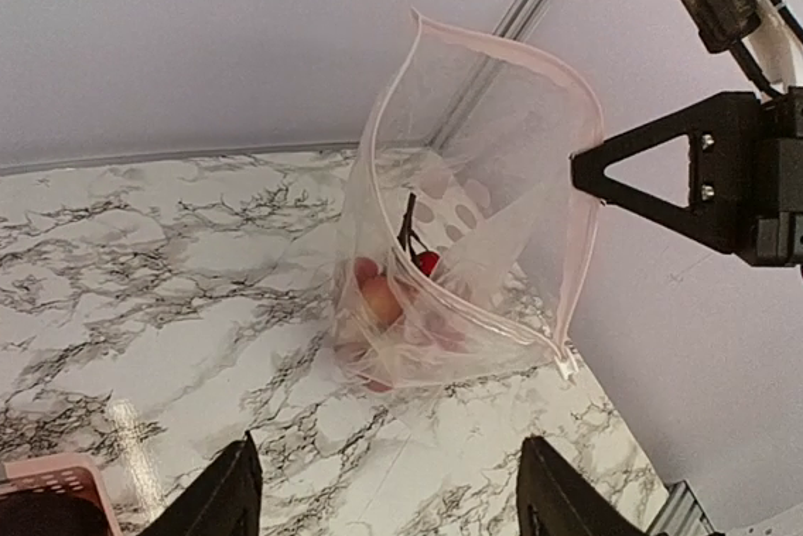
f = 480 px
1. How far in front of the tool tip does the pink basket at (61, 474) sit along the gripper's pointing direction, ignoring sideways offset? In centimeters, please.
The pink basket at (61, 474) is 7.9 cm ahead.
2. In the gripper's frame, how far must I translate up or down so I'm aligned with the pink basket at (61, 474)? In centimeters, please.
It's 16.6 cm down.
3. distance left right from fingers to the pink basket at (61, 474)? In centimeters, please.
21.4 cm left, more or less.
